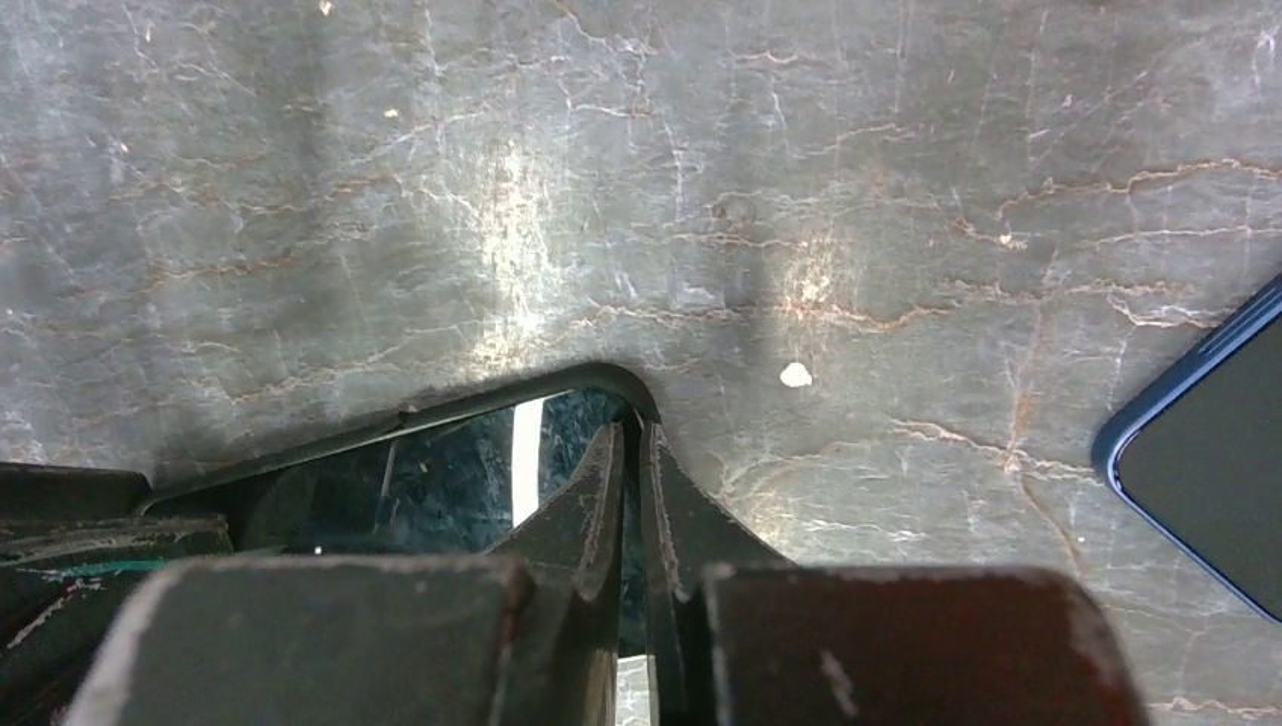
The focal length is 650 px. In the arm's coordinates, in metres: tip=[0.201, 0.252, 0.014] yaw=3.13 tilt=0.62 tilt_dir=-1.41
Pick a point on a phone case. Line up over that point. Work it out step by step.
Phone case: pixel (605, 374)
Going straight down, the gripper lands at: (637, 418)
Offset right in the picture ≈ -0.008 m
Offset up in the picture ≈ 0.012 m
Picture right, in the arm's axes = (cos(yaw), sin(yaw)) = (cos(3.13), sin(3.13)) = (-1.000, 0.012)
Picture up, in the arm's axes = (-sin(yaw), cos(yaw)) = (-0.012, -1.000)
Move = offset right × picture right + offset up × picture up = -0.008 × (-1.000, 0.012) + 0.012 × (-0.012, -1.000) = (0.008, -0.012) m
Goal = tip + move = (0.201, 0.252) + (0.008, -0.012) = (0.209, 0.240) m
Length of the move = √(0.008² + (-0.012)²) = 0.014 m
Already lined up (within 0.02 m)? 0.014 < 0.02, so yes
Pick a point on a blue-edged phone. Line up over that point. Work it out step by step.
Blue-edged phone: pixel (1211, 471)
Going straight down, the gripper lands at: (637, 418)
Offset right in the picture ≈ 0.131 m
Offset up in the picture ≈ -0.005 m
Picture right, in the arm's axes = (cos(yaw), sin(yaw)) = (cos(3.13), sin(3.13)) = (-1.000, 0.012)
Picture up, in the arm's axes = (-sin(yaw), cos(yaw)) = (-0.012, -1.000)
Move = offset right × picture right + offset up × picture up = 0.131 × (-1.000, 0.012) + (-0.005) × (-0.012, -1.000) = (-0.131, 0.007) m
Goal = tip + move = (0.201, 0.252) + (-0.131, 0.007) = (0.070, 0.259) m
Length of the move = √((-0.131)² + 0.007²) = 0.131 m
Already lined up (within 0.02 m)? 0.131 ≥ 0.02, so no
